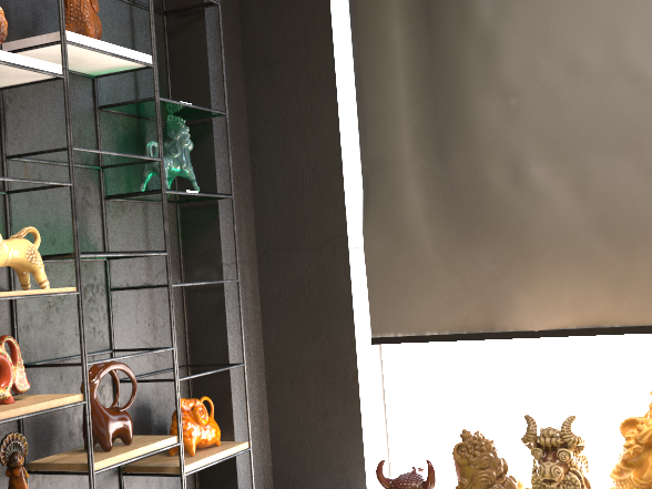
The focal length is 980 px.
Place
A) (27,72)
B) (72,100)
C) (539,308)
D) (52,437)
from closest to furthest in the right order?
(27,72) < (52,437) < (72,100) < (539,308)

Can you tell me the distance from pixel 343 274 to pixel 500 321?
0.69m

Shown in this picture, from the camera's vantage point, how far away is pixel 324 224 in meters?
4.14

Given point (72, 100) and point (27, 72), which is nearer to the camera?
point (27, 72)

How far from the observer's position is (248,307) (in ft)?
13.7

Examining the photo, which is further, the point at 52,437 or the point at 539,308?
the point at 539,308

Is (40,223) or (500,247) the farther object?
(500,247)

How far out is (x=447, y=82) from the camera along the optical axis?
3.89 meters

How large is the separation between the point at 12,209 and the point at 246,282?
1.23 meters

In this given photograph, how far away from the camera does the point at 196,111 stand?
12.6 ft

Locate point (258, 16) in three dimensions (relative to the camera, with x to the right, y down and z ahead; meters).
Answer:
(-0.29, -0.99, 4.26)

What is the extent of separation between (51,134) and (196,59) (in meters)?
0.88

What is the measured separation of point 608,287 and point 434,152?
86 cm

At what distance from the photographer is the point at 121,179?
372 cm

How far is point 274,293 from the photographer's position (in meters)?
4.23

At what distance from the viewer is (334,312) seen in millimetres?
4119

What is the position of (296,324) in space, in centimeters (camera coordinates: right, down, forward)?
(-13, 34, 420)

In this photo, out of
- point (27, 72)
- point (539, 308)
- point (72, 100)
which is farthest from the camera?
point (539, 308)

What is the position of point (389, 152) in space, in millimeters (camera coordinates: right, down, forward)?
(261, -378, 4017)

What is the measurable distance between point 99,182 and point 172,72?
726mm

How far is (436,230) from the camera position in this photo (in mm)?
3936

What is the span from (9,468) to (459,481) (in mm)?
1407

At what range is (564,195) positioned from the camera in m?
3.71
